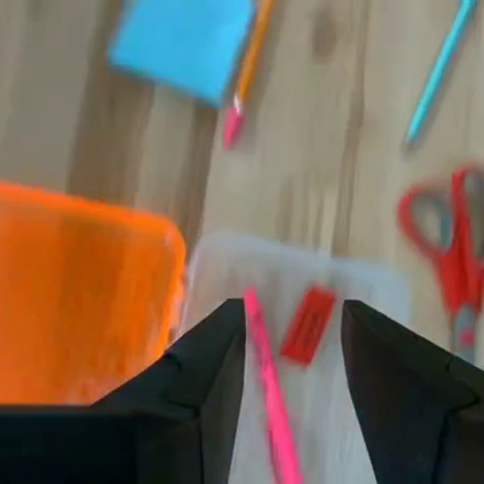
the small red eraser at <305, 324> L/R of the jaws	right
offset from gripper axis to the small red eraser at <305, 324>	1.8 cm right / 8.8 cm down
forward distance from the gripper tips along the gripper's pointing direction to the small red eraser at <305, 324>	15.0 cm
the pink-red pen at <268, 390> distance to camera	28.4 cm
